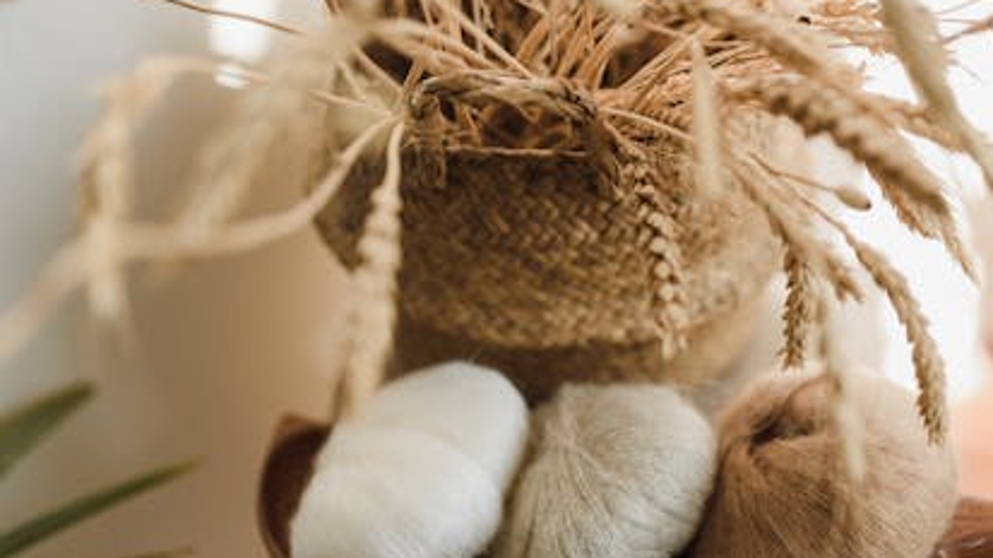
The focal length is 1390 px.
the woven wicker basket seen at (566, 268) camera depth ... 558 millimetres
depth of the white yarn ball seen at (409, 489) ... 512 millimetres
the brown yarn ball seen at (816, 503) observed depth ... 518 millimetres
